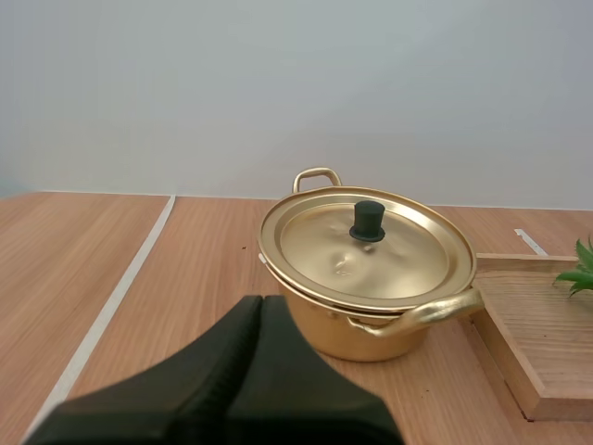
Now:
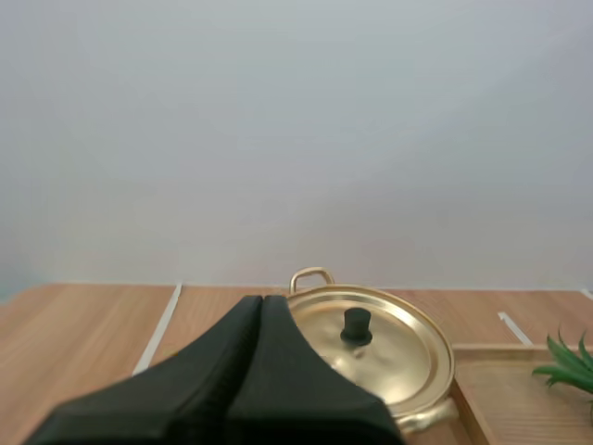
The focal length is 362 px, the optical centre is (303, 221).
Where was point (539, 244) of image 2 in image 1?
[566, 157]
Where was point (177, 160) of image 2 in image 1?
[164, 48]
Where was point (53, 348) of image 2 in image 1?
[37, 251]
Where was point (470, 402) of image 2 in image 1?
[487, 307]
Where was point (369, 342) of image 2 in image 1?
[381, 239]
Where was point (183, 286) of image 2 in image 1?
[178, 196]
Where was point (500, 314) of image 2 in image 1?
[517, 230]
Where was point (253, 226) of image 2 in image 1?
[252, 130]
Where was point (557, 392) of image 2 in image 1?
[578, 301]
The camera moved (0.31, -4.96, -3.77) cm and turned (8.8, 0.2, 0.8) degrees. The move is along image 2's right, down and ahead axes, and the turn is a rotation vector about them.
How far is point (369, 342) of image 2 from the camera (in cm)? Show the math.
Match in image 1: (381, 239)
Lens distortion: small
With the camera's turn undone = (381, 239) rotated by (-8.8, -0.2, -0.8) degrees = (382, 294)
Shift in y = 294 - 342 = -48 px
Pixels from centre = 294 - 221 = 73 px
Depth = (focal length * move down - pixels from centre * move ahead) / shift = (362 * (-4.96) - 73 * (-3.77)) / (-48) = (-1795.52 - (-275.21)) / (-48) = -1520.31 / (-48) = 31.7 cm
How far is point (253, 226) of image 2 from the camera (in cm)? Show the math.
Match in image 1: (252, 130)
Lens distortion: small
With the camera's turn undone = (252, 130) rotated by (-8.8, -0.2, -0.8) degrees = (251, 188)
Shift in y = 188 - 226 = -38 px
Pixels from centre = 188 - 221 = -33 px
Depth = (focal length * move down - pixels from centre * move ahead) / shift = (362 * (-4.96) - (-33) * (-3.77)) / (-38) = (-1795.52 - 124.41) / (-38) = -1919.93 / (-38) = 50.5 cm
